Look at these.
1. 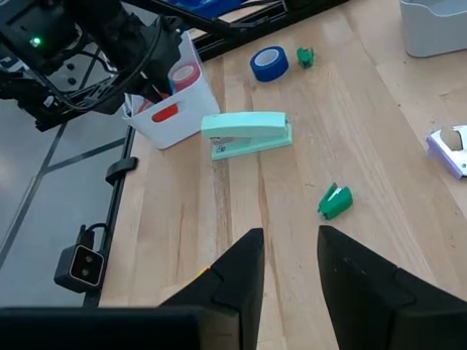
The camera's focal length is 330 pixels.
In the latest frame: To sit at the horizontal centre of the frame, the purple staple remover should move left.
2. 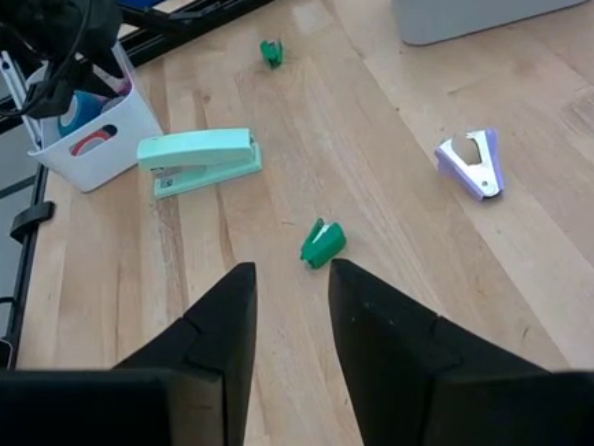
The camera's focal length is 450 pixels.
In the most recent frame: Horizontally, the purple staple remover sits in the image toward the right.
